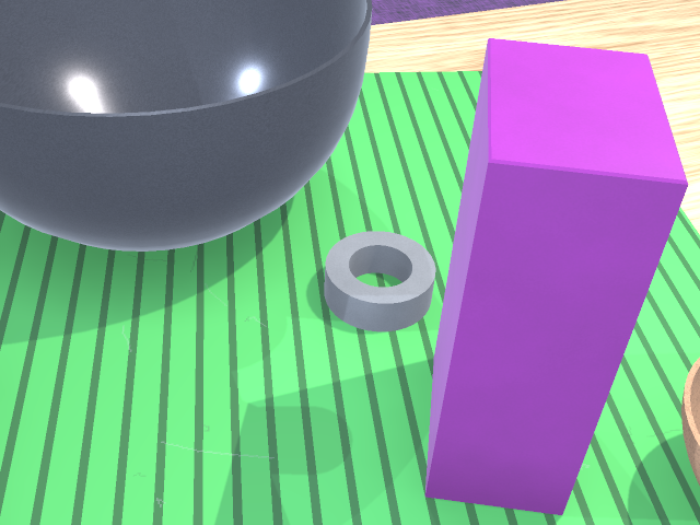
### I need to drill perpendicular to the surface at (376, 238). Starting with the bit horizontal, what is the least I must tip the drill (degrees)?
90 deg

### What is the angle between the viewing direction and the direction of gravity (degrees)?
49 deg

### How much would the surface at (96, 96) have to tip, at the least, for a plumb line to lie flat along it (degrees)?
48 deg

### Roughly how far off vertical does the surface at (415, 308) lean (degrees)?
0 deg

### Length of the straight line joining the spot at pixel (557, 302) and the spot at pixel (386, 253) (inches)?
7.0 in

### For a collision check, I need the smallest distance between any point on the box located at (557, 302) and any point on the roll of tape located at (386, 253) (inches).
0.9 in

